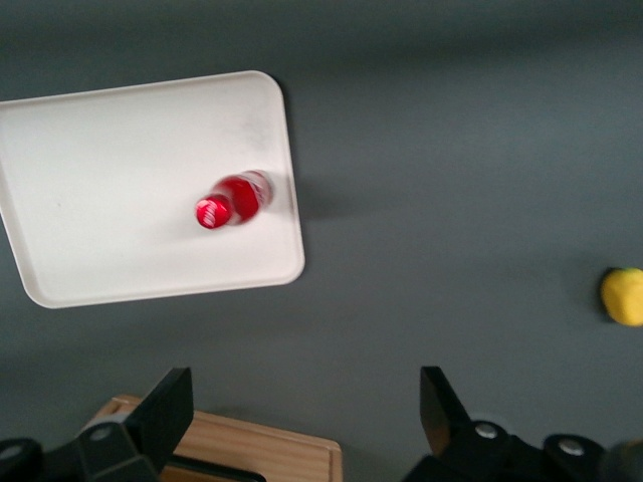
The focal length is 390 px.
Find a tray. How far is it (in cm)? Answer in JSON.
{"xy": [105, 170], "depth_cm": 48.4}
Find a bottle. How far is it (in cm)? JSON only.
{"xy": [235, 200], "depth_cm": 34.5}
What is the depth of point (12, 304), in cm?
52.6
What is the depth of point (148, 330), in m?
0.537
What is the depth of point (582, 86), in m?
0.468
